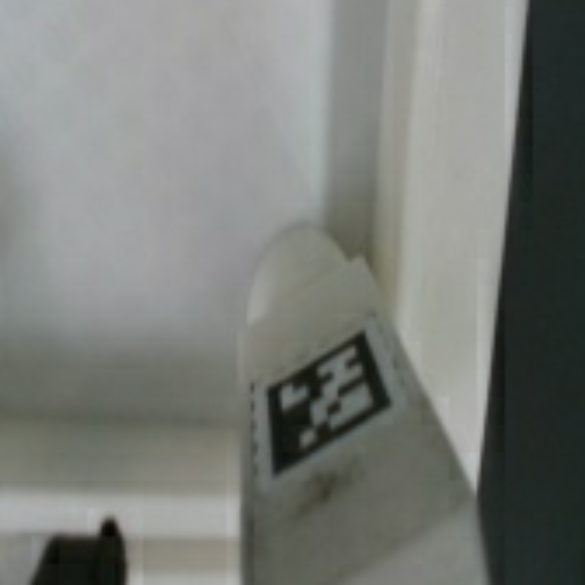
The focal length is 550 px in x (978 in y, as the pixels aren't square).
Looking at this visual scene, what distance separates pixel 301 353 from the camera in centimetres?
11.2

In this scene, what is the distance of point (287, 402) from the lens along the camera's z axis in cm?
10.2

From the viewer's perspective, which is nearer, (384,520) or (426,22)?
(384,520)

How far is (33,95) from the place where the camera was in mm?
142

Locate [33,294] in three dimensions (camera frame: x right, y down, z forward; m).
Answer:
(-0.069, 0.000, 0.150)

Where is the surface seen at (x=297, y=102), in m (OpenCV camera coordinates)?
(0.001, -0.029, 0.150)

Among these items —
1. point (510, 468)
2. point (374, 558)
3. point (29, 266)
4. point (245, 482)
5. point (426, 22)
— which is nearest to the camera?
point (374, 558)

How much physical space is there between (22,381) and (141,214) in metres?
0.042

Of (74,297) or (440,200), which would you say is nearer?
(440,200)

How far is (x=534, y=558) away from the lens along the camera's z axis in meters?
0.188

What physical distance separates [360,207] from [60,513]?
9.0 centimetres

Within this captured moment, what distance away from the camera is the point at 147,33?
0.143m

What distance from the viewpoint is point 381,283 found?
0.495 ft

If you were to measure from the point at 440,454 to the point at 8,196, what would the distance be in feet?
0.392

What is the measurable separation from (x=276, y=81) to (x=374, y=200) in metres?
0.034

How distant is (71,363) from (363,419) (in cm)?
9.8

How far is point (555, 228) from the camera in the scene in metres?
0.169

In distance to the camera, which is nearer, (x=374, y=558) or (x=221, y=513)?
(x=374, y=558)

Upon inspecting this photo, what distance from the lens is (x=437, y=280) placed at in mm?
135

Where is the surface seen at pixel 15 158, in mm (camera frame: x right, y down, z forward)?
(-71, -19, 144)

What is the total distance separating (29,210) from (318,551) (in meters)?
0.107

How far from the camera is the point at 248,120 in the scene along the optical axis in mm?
150

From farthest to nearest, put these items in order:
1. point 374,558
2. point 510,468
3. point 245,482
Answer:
point 510,468 → point 245,482 → point 374,558
